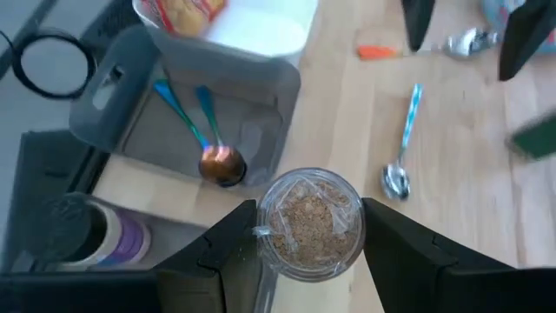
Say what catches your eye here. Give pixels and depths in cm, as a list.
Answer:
- purple-labelled jar [82, 235]: 18.6 cm

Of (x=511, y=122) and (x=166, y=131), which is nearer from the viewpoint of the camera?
(x=166, y=131)

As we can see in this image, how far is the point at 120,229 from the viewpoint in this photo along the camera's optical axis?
23.2 centimetres

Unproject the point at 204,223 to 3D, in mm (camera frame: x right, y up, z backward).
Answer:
(-83, -69, -307)

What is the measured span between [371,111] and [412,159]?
3.17 inches

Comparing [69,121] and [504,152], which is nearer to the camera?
[69,121]

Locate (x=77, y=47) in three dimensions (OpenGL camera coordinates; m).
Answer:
(-0.862, 0.476, -1.183)

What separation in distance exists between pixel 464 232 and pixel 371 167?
130mm

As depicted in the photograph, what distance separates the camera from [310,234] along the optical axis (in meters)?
0.095

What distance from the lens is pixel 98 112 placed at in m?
0.282

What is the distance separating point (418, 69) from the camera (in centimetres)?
40.5

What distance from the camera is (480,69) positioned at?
0.415m

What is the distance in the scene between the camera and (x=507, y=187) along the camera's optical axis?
1.150ft

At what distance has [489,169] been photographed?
358mm

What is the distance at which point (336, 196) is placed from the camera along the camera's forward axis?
0.099 meters

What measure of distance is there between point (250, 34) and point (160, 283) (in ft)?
1.347

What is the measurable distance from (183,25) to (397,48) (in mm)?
301

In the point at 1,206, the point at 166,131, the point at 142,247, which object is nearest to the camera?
the point at 142,247
